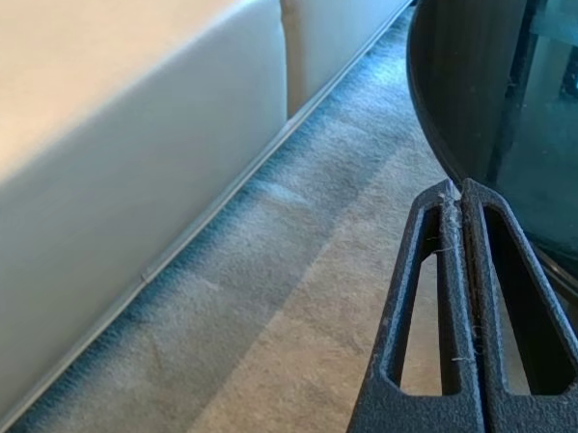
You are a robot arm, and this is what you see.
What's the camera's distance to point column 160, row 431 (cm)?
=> Its depth is about 88.1 centimeters.
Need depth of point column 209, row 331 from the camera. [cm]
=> It's about 99.2 centimeters away.
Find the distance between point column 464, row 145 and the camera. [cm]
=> 58.5 centimeters.
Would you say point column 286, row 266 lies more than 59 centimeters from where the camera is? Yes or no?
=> Yes
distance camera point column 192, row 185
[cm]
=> Around 91.4 centimeters.
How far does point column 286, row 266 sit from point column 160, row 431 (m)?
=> Just about 0.326 meters.
